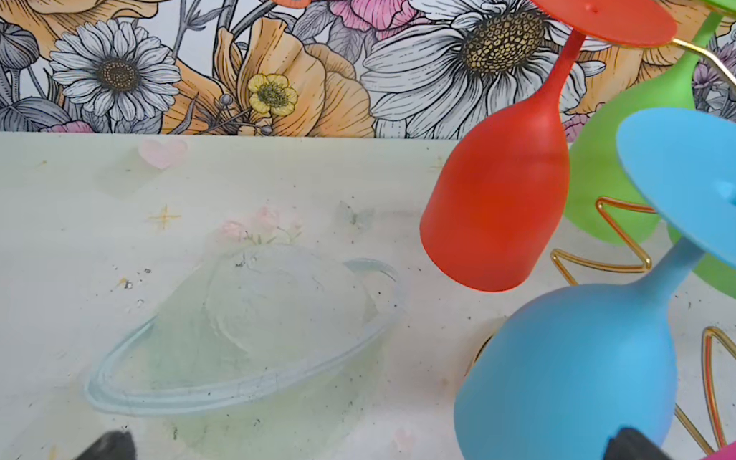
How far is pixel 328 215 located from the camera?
1.728 feet

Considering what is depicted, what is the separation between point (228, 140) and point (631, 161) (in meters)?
0.50

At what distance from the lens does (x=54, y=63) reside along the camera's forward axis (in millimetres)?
506

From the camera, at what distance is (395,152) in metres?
0.61

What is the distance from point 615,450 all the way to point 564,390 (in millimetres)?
101

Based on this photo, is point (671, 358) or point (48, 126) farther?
point (48, 126)

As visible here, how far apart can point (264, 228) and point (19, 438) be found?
243mm

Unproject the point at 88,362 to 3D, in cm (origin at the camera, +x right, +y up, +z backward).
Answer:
(-21.8, -9.5, -39.1)

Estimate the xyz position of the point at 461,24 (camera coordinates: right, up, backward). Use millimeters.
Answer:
(111, 228, -552)

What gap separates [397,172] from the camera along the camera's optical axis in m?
0.59

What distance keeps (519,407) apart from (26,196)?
49.0 cm

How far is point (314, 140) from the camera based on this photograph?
60.1 cm

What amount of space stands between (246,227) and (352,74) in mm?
218

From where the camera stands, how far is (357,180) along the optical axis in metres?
0.57

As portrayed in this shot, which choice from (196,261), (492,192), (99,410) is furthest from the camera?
(196,261)

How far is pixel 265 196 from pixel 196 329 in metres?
0.16

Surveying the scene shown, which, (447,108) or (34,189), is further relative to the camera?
(447,108)

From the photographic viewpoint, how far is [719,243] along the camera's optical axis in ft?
0.41

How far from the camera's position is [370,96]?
60.3cm

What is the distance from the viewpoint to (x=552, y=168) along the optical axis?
268 millimetres

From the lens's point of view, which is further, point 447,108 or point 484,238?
point 447,108

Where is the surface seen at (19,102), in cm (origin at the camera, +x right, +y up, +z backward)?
(-38.6, 13.4, -53.1)

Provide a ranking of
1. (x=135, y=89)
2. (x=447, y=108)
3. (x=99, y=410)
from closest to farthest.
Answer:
(x=99, y=410)
(x=135, y=89)
(x=447, y=108)
